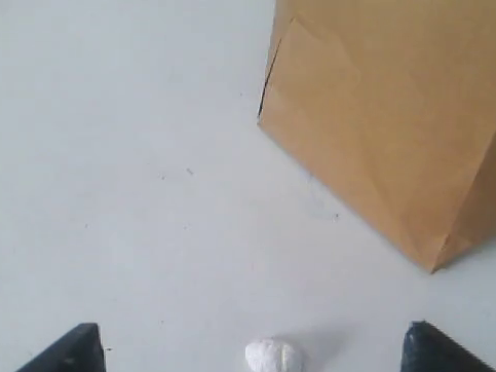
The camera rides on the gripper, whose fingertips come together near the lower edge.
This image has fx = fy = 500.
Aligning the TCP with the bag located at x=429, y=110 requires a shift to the right.
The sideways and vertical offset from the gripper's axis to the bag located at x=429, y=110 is 0.07 metres right and 0.04 metres up.
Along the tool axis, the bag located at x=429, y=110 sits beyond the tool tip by 0.10 metres.
